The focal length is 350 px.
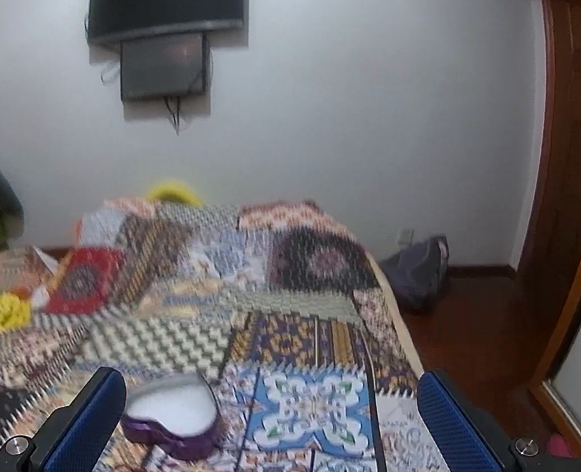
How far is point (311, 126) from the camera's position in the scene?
1.597m

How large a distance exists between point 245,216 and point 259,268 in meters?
0.259

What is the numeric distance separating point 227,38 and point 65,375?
4.994ft

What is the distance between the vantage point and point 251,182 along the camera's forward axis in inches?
65.34

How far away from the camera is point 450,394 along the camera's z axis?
93 millimetres

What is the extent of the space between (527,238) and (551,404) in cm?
125.7

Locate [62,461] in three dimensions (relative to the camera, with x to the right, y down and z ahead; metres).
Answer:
(-0.056, 0.054, 0.058)

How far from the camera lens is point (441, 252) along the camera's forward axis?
1.630 m

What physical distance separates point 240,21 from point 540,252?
2.016 meters

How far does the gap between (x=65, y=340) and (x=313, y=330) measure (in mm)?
369

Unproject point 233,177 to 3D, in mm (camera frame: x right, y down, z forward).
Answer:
(-268, -283, 1639)

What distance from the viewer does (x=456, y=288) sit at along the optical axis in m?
1.888

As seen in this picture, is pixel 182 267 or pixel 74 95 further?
pixel 74 95

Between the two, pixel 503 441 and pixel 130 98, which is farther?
pixel 130 98

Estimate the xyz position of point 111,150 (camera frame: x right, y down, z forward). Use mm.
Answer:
(-862, -440, 1506)

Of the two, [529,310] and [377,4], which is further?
[529,310]

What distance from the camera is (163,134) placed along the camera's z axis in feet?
4.986

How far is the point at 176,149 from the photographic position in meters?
1.554

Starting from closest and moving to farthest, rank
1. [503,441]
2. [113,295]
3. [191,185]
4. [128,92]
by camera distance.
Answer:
[503,441], [113,295], [128,92], [191,185]

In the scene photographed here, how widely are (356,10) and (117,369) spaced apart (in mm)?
1729

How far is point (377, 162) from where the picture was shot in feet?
5.555

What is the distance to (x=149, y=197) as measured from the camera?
5.289 ft

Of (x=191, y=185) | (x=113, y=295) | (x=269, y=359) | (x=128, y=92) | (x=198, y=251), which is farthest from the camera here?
(x=191, y=185)
